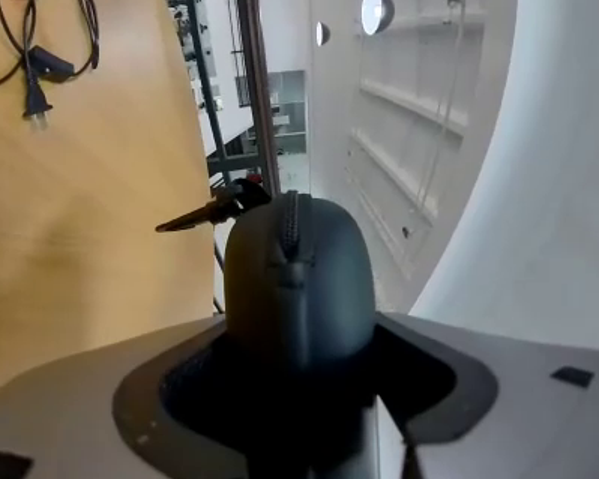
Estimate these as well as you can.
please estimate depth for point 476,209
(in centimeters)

From the lens, point 476,209 is about 134.9 cm away.

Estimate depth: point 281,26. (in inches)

The camera is separated from point 281,26 by 155.0 in.

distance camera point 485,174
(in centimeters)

The camera is separated from point 485,174 by 113.6 cm.

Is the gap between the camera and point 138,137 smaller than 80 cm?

yes

